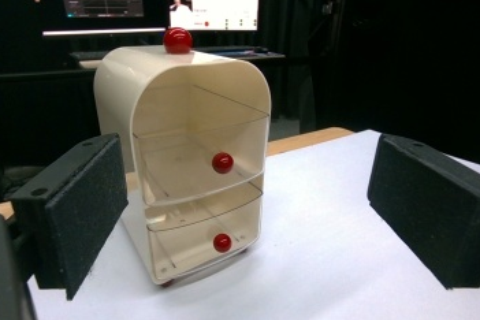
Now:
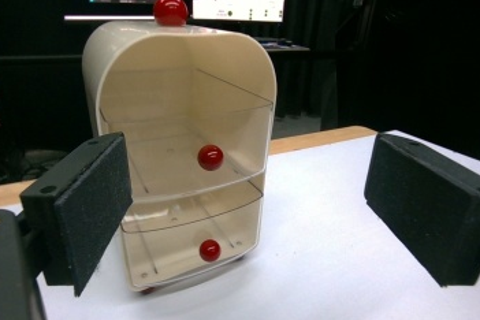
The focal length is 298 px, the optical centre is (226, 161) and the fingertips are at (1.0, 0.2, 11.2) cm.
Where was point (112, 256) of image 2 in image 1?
[129, 255]
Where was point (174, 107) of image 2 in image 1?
[174, 120]
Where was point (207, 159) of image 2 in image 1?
[221, 165]
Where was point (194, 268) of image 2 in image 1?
[207, 261]
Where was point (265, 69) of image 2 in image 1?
[262, 87]
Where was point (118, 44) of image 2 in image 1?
[141, 75]
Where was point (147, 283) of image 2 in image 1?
[169, 276]
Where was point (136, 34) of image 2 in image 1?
[156, 66]
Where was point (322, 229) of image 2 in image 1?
[312, 221]
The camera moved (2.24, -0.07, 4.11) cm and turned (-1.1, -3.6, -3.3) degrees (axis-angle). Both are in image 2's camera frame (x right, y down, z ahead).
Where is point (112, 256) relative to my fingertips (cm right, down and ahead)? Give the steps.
Match in image 1: (129, 255)
Lens distortion: small
Without the rotation = (129, 255) rotated by (1.1, 3.6, 3.3) degrees = (145, 242)
Shift in x = 145 − 112 = 33 px
Pixels from centre = 145 − 226 = -81 px
Depth = (focal length × move right − pixels from centre × move ahead) ÷ shift = (298 × 2.24 − (-81) × 4.11) ÷ 33 = (667.52 − (-332.91)) ÷ 33 = 1000.43 ÷ 33 = 30.3 cm
Right of the camera = (x − centre x) × depth ÷ focal length = (112 − 226) × 30.3 ÷ 298 = -11.6 cm
Down from the camera = (y − centre y) × depth ÷ focal length = (256 − 161) × 30.3 ÷ 298 = 9.7 cm
From the fingertips = (right, down, depth) − fingertips = (-11.6, 9.7, 30.3) − (1.0, 0.2, 11.2) = (-12.6, 9.5, 19.1) cm
Between the fingers? no
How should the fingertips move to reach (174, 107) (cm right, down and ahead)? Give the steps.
Match in image 1: (174, 120)
Lens distortion: small
Without the rotation = (174, 120) rotated by (1.1, 3.6, 3.3) degrees = (196, 112)
Shift in x = 196 − 174 = 22 px
Pixels from centre = 196 − 226 = -30 px
Depth = (focal length × move right − pixels from centre × move ahead) ÷ shift = (298 × 2.24 − (-30) × 4.11) ÷ 22 = (667.52 − (-123.3)) ÷ 22 = 790.82 ÷ 22 = 35.9 cm
Right of the camera = (x − centre x) × depth ÷ focal length = (174 − 226) × 35.9 ÷ 298 = -6.3 cm
Down from the camera = (y − centre y) × depth ÷ focal length = (107 − 161) × 35.9 ÷ 298 = -6.5 cm
From the fingertips = (right, down, depth) − fingertips = (-6.3, -6.5, 35.9) − (1.0, 0.2, 11.2) = (-7.3, -6.7, 24.7) cm
Between the fingers? no
